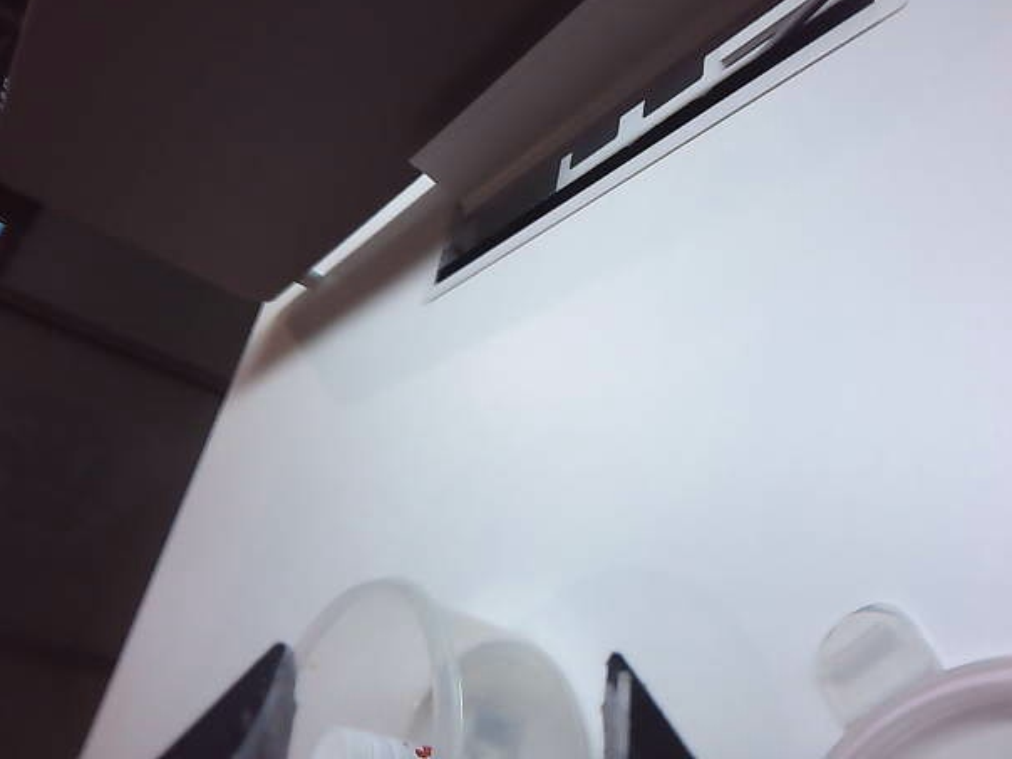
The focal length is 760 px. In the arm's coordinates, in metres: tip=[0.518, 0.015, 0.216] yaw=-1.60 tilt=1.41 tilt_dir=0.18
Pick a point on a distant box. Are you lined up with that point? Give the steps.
Distant box: pixel (392, 642)
Where the gripper would land, going straight down: below the image
Error right in the image ≈ -0.234 m
Error up in the image ≈ 0.108 m
Image right, in the arm's axes = (cos(yaw), sin(yaw)) = (cos(-1.60), sin(-1.60)) = (-0.029, -1.000)
Image up, in the arm's axes = (-sin(yaw), cos(yaw)) = (1.000, -0.029)
Move = error right * image right + error up * image up = -0.234 * (-0.029, -1.000) + 0.108 * (1.000, -0.029) = (0.115, 0.231) m
New position = tip + move = (0.518, 0.015) + (0.115, 0.231) = (0.633, 0.246) m
Distance to move = sqrt(0.115^2 + 0.231^2) = 0.258 m
Lined up (within 0.02 m)? 0.258 >= 0.02, so no
